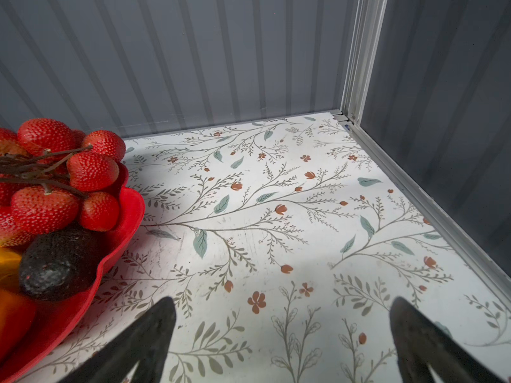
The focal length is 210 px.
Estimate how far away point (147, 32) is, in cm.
34.1
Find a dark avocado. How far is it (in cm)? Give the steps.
Pixel: (57, 261)
Endpoints: (49, 233), (69, 297)
Span in the image = sqrt((69 - 49)^2 + (297 - 233)^2) = 67 px
Physical span ≈ 5.5 cm
Depth = focal length * physical span / span in the image = 210 * 5.5 / 67 = 17.2 cm
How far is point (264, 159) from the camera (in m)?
0.342
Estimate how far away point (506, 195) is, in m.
0.238
